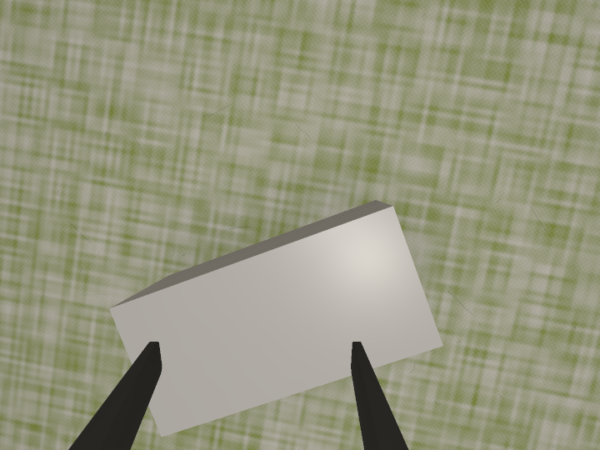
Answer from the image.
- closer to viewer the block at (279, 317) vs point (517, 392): The block at (279, 317)
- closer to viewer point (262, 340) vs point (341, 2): Point (262, 340)
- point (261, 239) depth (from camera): 18.3 centimetres
